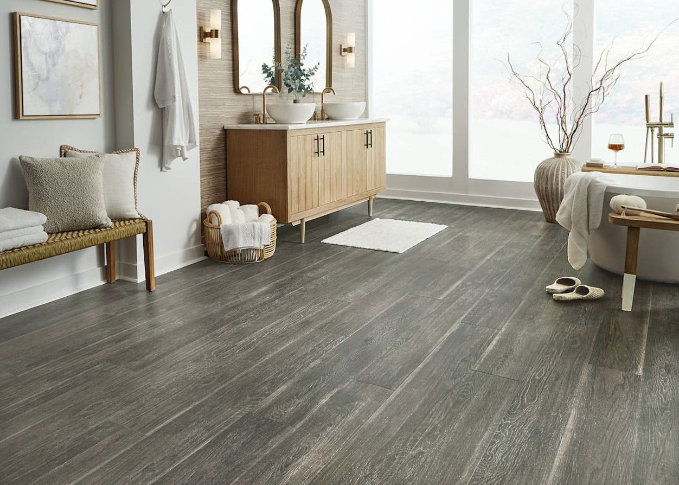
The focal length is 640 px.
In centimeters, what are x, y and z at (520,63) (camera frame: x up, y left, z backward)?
(174, -176, -624)

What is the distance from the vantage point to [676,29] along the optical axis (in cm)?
553

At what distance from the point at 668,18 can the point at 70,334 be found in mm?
5369

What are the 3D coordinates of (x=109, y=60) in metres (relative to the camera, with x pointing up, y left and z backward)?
(1.08, 1.37, -3.82)

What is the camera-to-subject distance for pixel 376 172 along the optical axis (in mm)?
5999

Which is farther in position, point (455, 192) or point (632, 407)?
point (455, 192)

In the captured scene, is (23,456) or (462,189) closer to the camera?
(23,456)

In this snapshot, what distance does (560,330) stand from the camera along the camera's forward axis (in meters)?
3.09

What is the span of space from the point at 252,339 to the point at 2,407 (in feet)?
3.48

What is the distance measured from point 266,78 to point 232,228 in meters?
1.55

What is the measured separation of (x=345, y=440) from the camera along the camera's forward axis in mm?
2088

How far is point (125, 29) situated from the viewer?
12.3 ft

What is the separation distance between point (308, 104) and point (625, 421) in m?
3.50

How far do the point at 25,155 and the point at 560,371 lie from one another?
2.79 m

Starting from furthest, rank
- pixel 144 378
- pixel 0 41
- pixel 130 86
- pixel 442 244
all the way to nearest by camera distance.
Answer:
pixel 442 244
pixel 130 86
pixel 0 41
pixel 144 378

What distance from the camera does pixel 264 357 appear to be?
2.77 metres

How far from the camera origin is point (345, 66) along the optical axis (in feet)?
21.3

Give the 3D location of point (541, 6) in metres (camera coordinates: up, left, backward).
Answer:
(2.22, -1.90, -6.05)

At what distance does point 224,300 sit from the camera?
141 inches

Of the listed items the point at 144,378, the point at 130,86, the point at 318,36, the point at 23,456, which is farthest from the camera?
the point at 318,36

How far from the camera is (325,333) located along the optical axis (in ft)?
10.0

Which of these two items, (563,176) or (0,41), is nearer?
(0,41)

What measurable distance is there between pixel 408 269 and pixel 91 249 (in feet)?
6.47
